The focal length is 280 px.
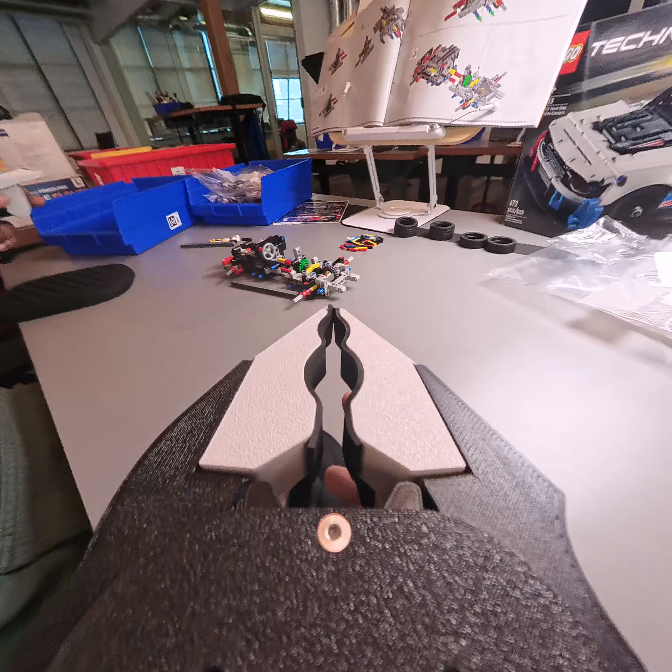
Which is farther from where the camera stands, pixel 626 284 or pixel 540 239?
pixel 540 239

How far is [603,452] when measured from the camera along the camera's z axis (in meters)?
0.190

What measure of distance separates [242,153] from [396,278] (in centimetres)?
381.8

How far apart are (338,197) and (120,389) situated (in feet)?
2.488

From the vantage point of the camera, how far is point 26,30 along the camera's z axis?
4.630 m

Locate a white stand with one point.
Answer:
(396, 211)

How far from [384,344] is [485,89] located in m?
0.527

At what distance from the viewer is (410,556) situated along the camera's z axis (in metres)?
0.047

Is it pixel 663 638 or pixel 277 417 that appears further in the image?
pixel 663 638

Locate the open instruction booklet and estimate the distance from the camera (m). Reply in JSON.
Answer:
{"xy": [436, 62], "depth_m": 0.442}

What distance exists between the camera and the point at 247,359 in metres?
0.297

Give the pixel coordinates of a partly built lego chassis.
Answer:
[291, 267]

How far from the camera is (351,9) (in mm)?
3998

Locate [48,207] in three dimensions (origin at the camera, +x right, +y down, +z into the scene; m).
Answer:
(-0.595, -0.267, 0.584)

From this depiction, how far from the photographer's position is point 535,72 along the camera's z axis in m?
0.388

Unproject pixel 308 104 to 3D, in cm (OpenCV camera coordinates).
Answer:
(-44.6, -376.5, 457.7)

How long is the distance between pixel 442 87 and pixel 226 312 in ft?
1.578

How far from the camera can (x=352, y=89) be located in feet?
1.820

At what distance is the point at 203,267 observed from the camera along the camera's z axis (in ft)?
1.632

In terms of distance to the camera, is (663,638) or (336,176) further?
(336,176)
